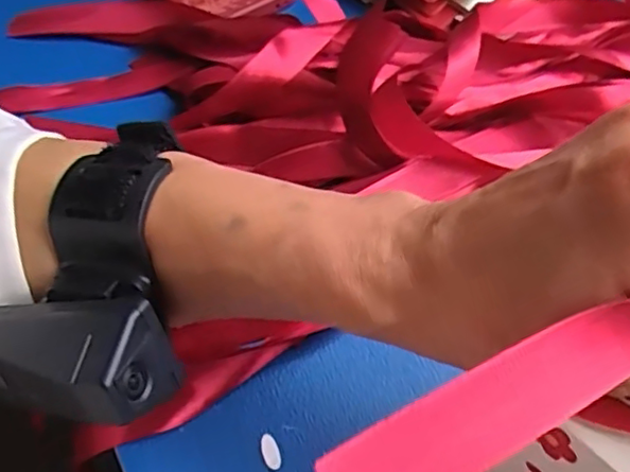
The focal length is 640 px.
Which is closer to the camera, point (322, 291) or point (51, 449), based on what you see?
point (322, 291)

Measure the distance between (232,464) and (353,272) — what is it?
0.334ft

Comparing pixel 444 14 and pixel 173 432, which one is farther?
pixel 444 14

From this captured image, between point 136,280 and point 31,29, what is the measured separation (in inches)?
9.28

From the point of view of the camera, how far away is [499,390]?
130mm

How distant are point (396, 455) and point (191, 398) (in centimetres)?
13.0

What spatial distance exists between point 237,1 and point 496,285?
0.30 meters

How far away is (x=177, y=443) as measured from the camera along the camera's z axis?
0.24 metres

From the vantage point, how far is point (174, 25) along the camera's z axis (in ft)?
1.18

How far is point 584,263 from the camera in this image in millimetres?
137

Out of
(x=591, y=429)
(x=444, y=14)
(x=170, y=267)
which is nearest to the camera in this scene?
(x=591, y=429)

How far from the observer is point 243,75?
1.006 feet

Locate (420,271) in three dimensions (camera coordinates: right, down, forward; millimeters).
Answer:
(27, 9, 167)

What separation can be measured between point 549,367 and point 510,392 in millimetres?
11

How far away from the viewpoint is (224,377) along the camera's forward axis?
243 millimetres

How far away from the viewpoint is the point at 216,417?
0.800 ft

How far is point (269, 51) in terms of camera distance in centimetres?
31.5

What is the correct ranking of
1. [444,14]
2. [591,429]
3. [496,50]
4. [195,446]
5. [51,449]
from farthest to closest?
1. [51,449]
2. [444,14]
3. [496,50]
4. [195,446]
5. [591,429]

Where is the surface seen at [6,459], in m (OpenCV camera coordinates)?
(-0.467, 0.339, 0.974)

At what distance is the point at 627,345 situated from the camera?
0.14 meters

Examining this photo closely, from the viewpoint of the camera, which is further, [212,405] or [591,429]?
[212,405]

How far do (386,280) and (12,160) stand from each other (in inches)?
5.48

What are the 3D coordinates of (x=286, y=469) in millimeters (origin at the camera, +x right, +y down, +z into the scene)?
(-10, 86, 237)
